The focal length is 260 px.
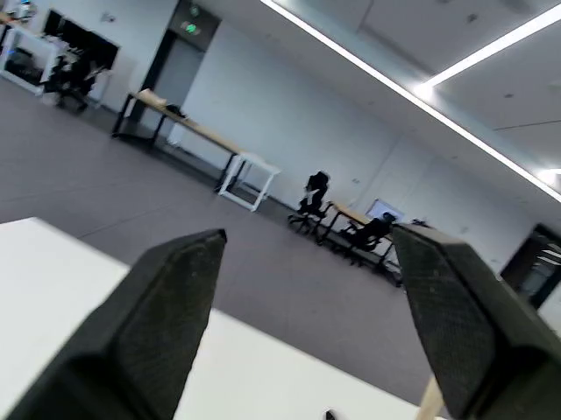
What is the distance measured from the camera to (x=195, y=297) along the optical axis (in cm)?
7.8

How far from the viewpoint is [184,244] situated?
0.243 feet

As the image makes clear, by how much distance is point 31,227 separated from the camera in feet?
1.41

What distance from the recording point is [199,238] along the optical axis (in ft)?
0.27

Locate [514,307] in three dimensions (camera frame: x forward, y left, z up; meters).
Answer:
(0.052, -0.043, -0.017)

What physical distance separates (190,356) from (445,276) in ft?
0.24

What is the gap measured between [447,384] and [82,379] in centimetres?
7.8

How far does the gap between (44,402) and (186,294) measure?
35mm

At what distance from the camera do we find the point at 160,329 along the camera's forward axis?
61 millimetres

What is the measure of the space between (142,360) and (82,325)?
0.01 metres

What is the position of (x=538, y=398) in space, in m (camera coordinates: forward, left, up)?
(0.044, -0.041, -0.030)

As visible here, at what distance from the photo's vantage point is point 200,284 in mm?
81

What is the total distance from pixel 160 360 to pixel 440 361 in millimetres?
69

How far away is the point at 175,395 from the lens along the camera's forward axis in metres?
0.07

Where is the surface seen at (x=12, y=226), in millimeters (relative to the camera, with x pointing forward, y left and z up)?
(412, 446, -4)

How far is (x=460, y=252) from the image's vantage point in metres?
0.07

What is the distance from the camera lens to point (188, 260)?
7.4cm
